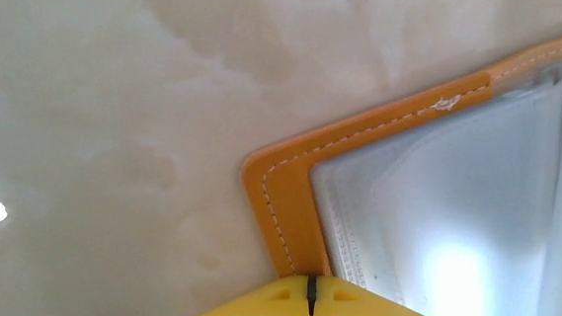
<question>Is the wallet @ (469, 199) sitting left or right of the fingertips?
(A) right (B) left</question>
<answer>(A) right</answer>
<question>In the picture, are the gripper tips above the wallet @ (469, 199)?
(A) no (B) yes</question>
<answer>(A) no</answer>
